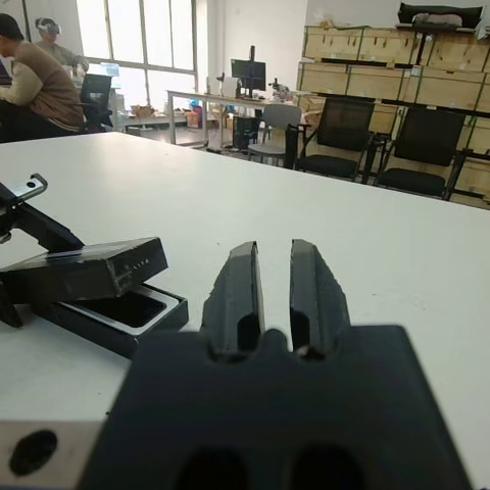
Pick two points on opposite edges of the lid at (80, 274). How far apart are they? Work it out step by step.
Real span: about 11.6 cm
Edges: (4, 284), (166, 263)
Span in pixels = sqrt((166 - 4)^2 + (284 - 263)^2) = 163 px
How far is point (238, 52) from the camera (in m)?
4.048
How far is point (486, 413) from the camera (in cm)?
19.3
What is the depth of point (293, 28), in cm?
357.6
